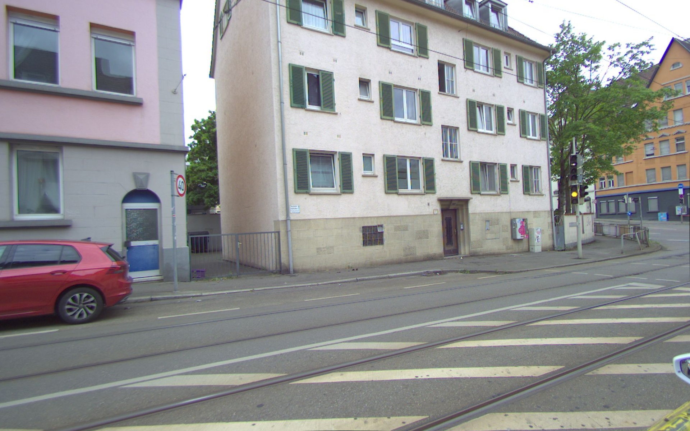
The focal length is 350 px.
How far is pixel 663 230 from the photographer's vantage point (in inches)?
1134

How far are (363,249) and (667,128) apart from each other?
51.9 meters

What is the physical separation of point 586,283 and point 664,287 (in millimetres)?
1489

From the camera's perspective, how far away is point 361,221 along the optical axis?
543 inches

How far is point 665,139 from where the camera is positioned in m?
45.1

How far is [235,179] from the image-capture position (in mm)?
16909

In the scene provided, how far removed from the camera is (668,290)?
25.0 feet

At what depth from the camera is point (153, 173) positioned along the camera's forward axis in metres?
10.2

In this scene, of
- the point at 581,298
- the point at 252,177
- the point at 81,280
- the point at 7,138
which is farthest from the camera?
the point at 252,177

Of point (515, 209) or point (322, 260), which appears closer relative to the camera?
point (322, 260)

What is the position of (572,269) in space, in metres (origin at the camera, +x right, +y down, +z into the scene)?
(7.15, 1.58, 11.23)

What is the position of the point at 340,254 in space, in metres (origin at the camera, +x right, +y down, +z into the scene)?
(-0.25, 1.30, 13.26)

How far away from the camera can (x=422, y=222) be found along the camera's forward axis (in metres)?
15.4

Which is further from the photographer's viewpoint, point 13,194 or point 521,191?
point 521,191

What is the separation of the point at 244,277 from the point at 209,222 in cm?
1708

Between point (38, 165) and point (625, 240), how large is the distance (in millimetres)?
28385

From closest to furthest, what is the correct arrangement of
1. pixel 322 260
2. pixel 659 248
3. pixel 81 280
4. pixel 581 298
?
pixel 81 280
pixel 581 298
pixel 322 260
pixel 659 248

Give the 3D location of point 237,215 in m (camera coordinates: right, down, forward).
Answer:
(-5.29, -0.11, 16.92)

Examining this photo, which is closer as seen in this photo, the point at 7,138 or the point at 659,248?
the point at 7,138

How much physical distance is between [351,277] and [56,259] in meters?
7.20

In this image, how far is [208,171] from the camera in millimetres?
24058

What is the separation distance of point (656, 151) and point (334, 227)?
2085 inches

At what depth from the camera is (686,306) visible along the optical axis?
6288 mm
